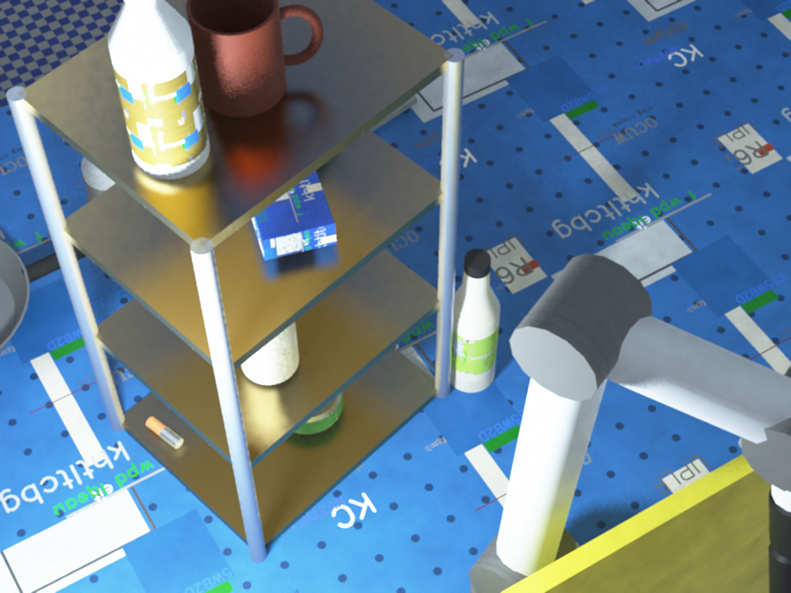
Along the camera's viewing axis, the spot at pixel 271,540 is one hundred sixty-eight centimetres out.
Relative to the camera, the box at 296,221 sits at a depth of one hundred forty-three centimetres.
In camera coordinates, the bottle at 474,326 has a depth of one hundred seventy centimetres.
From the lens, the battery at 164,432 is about one hundred seventy-five centimetres away.
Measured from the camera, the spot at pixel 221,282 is one hundred forty-three centimetres away.
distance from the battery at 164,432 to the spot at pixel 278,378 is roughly twenty-five centimetres
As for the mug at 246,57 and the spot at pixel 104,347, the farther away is the spot at pixel 104,347.
